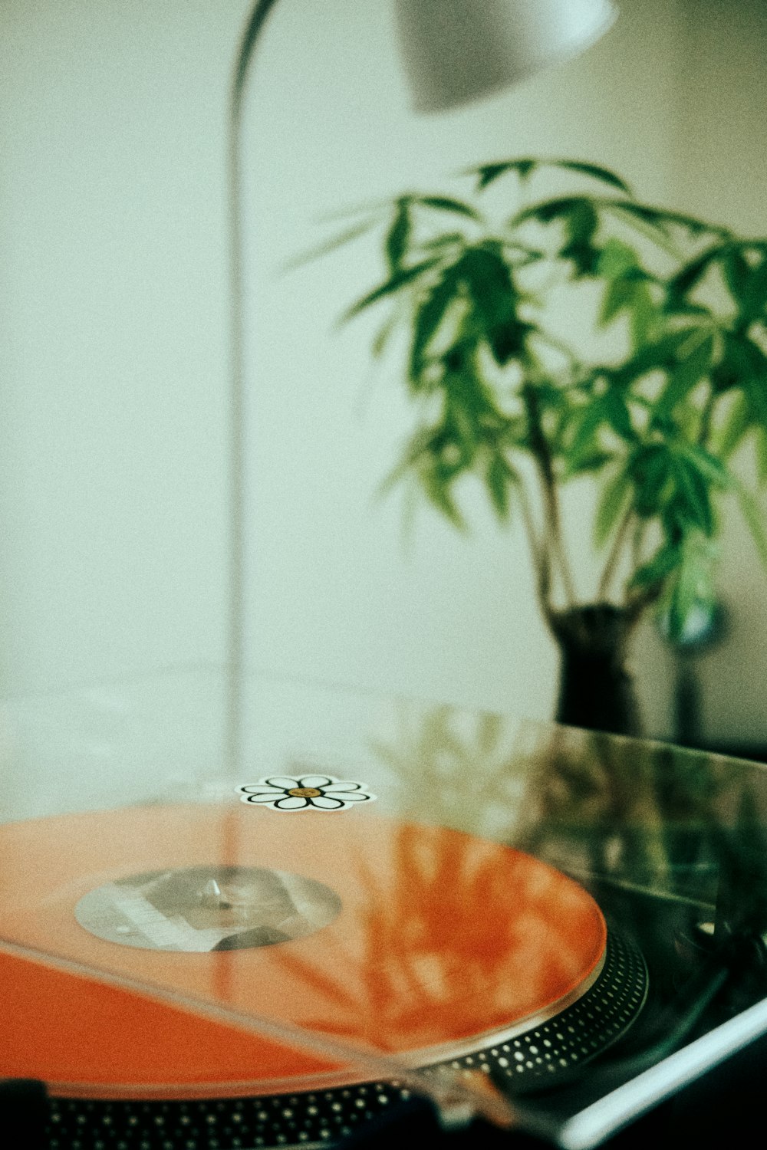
In real life, the vinyl record center label at [209, 908] is about 10.3 cm long.
The vinyl record center label at [209, 908] appears at a camera distance of 66.5 cm.
